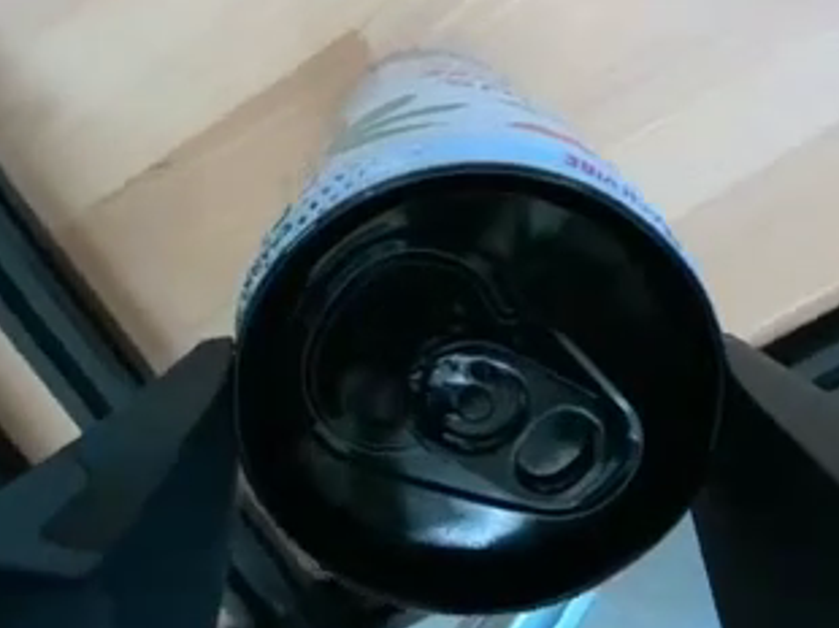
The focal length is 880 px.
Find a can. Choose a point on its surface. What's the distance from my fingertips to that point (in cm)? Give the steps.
Where the fingertips would meet: at (430, 376), depth ≈ 11.0 cm
Can: at (483, 377), depth ≈ 9.4 cm
Forward = object depth − fingertip depth = 9.4 − 11.0 = -1.6 cm
Right of the fingertips ≈ 0.4 cm
Down from the fingertips ≈ -0.3 cm
Total distance = √(forward² + right² + down²) = √((-1.6)² + 0.4² + (-0.3)²) = 1.7 cm
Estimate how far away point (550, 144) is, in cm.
9.8
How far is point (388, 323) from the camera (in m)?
0.095
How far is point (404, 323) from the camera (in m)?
0.095
